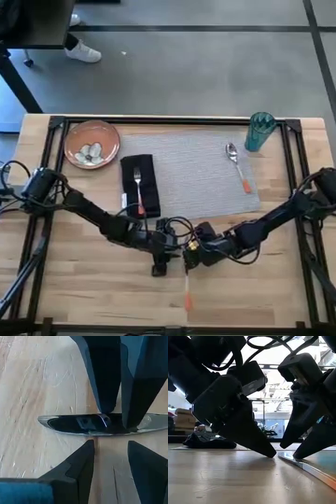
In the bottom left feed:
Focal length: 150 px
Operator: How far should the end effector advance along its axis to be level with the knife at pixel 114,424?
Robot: approx. 1.3 cm
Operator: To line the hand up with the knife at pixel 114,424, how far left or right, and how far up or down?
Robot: right: 0.4 cm; up: 1.3 cm
